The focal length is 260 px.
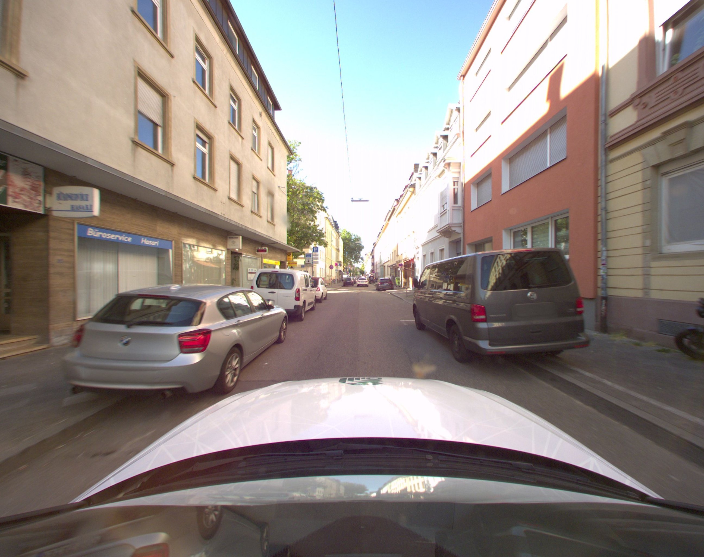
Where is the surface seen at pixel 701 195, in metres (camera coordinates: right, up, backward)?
(6.02, 1.40, -4.60)

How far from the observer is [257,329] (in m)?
4.51

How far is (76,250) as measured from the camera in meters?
5.64

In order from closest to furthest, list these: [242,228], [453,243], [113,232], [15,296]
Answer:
[15,296] → [113,232] → [242,228] → [453,243]

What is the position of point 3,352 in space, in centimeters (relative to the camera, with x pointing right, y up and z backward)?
(-618, -130, -461)

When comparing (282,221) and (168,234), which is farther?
(282,221)

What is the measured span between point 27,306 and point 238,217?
883 cm

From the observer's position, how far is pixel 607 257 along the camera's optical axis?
6142mm

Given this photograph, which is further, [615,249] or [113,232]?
[113,232]

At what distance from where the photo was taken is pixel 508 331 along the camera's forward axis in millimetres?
4051

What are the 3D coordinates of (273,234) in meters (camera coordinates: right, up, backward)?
(-5.91, 2.97, -18.70)

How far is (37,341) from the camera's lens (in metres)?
5.17

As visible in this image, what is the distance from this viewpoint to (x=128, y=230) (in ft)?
22.7

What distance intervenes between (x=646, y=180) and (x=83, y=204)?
1121 centimetres

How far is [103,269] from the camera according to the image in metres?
6.81

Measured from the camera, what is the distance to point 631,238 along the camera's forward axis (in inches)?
221

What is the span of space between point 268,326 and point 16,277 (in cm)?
513

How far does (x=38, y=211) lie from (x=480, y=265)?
26.2ft

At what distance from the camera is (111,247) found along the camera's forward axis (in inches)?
277

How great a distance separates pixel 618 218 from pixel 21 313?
13481mm

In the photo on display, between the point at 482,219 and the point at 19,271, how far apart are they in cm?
1433

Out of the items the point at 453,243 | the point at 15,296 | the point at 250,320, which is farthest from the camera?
the point at 453,243

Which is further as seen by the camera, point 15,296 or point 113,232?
point 113,232
